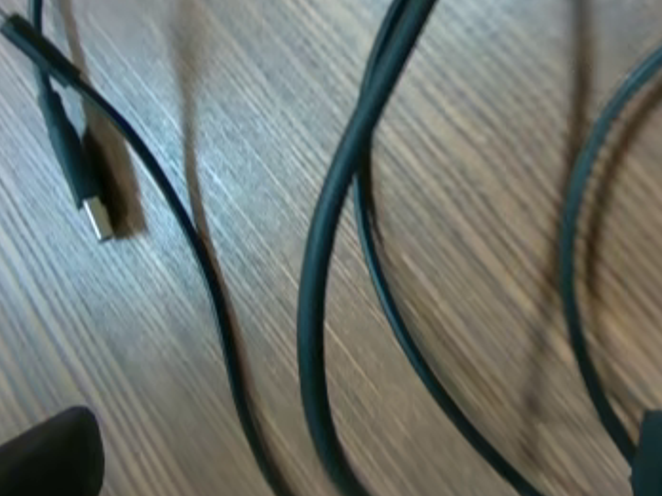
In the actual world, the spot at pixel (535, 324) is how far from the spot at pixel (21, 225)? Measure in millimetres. 178 mm
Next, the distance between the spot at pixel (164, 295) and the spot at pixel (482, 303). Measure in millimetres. 100 mm
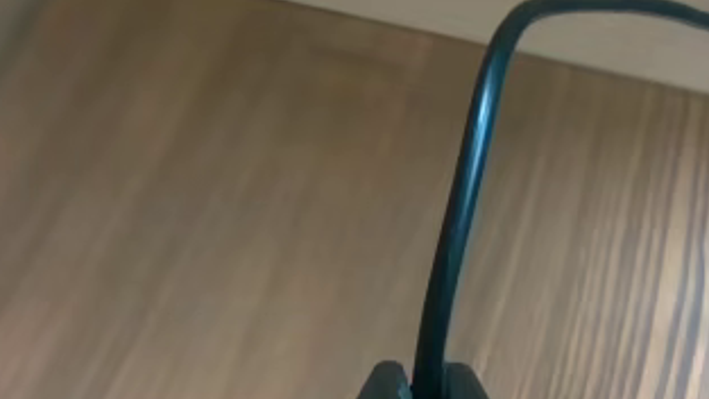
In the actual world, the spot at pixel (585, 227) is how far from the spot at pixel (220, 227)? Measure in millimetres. 292 mm
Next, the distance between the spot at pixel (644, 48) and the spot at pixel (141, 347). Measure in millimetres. 453 mm
